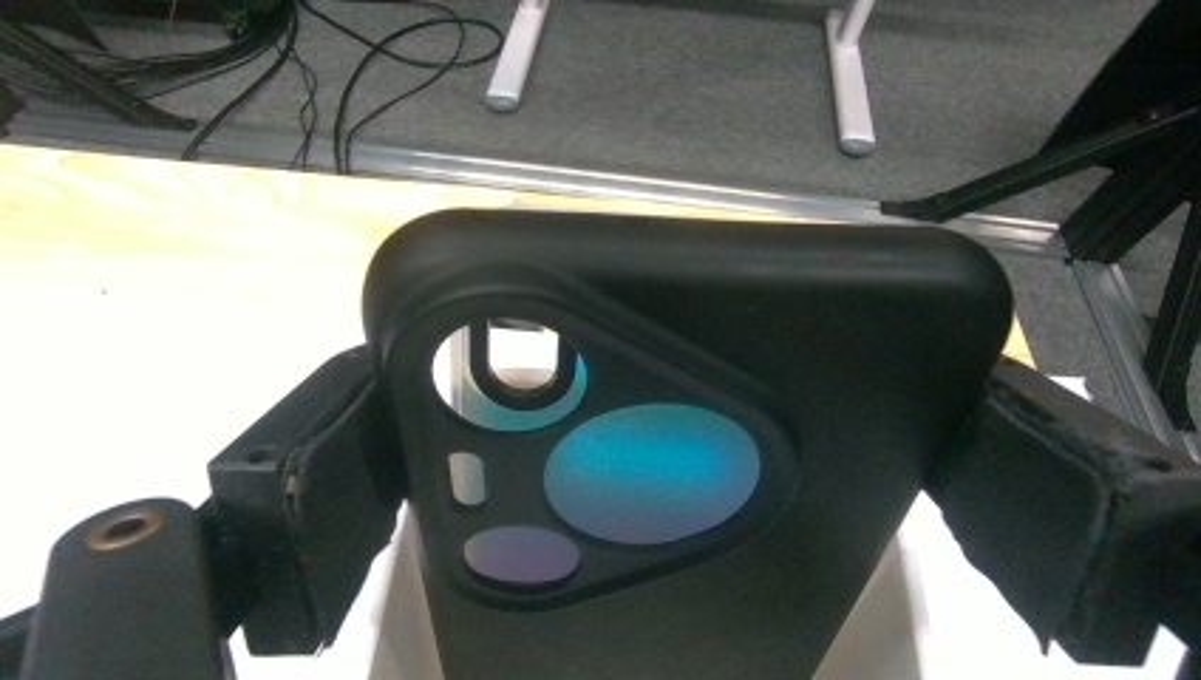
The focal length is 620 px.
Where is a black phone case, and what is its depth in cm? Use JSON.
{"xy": [709, 468], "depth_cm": 8.1}
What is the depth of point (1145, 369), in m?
1.02
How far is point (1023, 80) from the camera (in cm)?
147.0
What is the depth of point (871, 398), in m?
0.08
